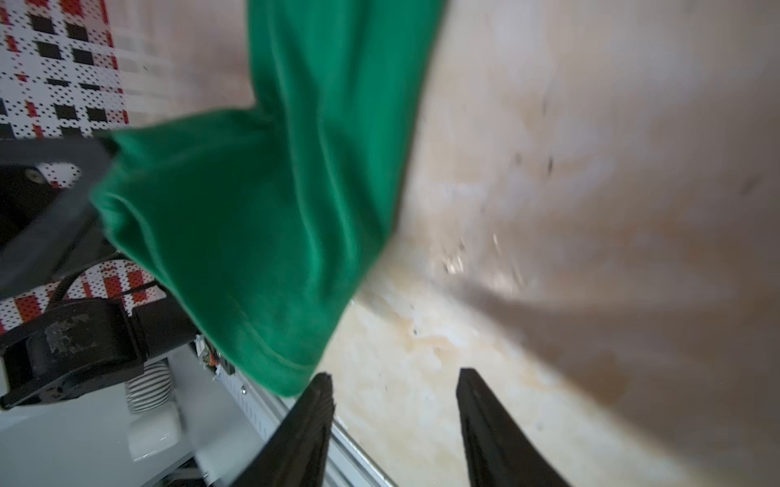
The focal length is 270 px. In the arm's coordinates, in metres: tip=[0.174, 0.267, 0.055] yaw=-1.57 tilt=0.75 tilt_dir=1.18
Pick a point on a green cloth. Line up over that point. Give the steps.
Green cloth: pixel (248, 201)
Spot straight below the gripper: (451, 339)
Offset right in the picture ~ -0.080 m
Offset up in the picture ~ 0.058 m
Picture right, in the arm's axes = (cos(yaw), sin(yaw)) = (cos(-1.57), sin(-1.57)) = (0.001, -1.000)
Picture up, in the arm's axes = (-sin(yaw), cos(yaw)) = (1.000, 0.001)
Move = offset right * picture right + offset up * picture up = -0.080 * (0.001, -1.000) + 0.058 * (1.000, 0.001) = (0.058, 0.080) m
Goal = tip + move = (0.174, 0.267) + (0.058, 0.080) = (0.232, 0.347) m
Length of the move = sqrt(0.058**2 + 0.080**2) = 0.099 m
Lined up before the move (within 0.02 m)? 0.099 >= 0.02, so no
